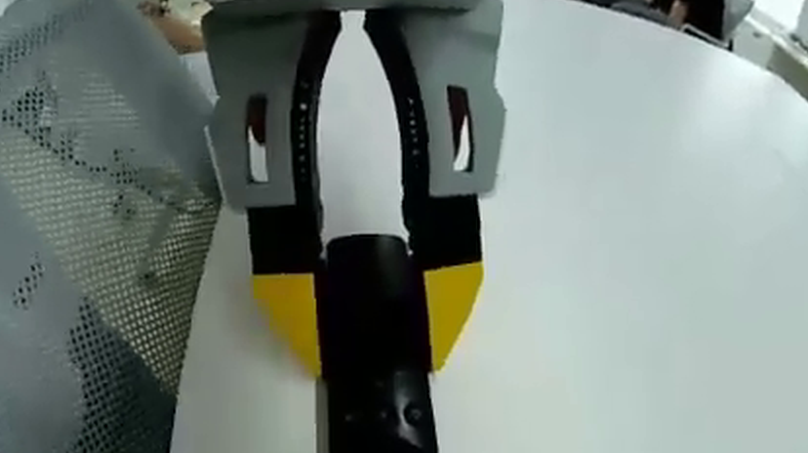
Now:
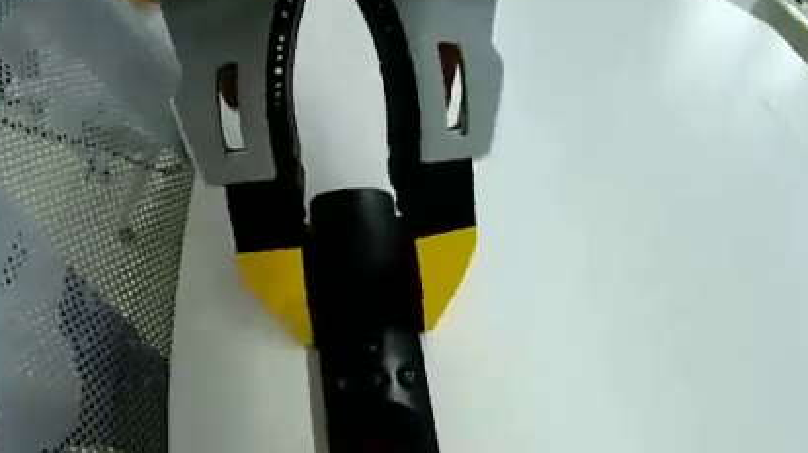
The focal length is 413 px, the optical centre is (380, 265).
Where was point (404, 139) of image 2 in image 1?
[415, 177]
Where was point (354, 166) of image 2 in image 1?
[372, 215]
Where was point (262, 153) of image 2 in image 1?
[284, 183]
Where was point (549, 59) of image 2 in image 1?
[563, 112]
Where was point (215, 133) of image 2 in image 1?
[242, 163]
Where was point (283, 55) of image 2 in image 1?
[309, 93]
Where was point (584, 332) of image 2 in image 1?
[596, 373]
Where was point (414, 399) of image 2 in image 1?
[420, 436]
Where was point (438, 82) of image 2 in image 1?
[446, 123]
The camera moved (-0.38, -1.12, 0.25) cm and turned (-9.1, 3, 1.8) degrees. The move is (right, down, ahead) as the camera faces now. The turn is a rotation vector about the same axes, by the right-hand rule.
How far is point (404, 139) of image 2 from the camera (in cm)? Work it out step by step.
In image 1: (415, 177)
Lens distortion: small
Corrected for the turn = (415, 177) rotated by (9.1, -3, -1.8) degrees = (390, 105)
Parallax in y = 105 - 139 = -34 px
Pixels from centre = 105 - 265 = -160 px
Depth = (focal length · move down - pixels from centre · move ahead) / parallax = (413 · (-1.12) - (-160) · 0.25) / (-34) = (-462.56 - (-40)) / (-34) = -422.56 / (-34) = 12.4 cm
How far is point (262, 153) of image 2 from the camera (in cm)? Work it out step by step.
In image 1: (284, 183)
Lens distortion: small
Corrected for the turn = (284, 183) rotated by (9.1, -3, -1.8) degrees = (252, 114)
Parallax in y = 114 - 153 = -39 px
Pixels from centre = 114 - 265 = -151 px
Depth = (focal length · move down - pixels from centre · move ahead) / parallax = (413 · (-1.12) - (-151) · 0.25) / (-39) = (-462.56 - (-37.75)) / (-39) = -424.81 / (-39) = 10.9 cm
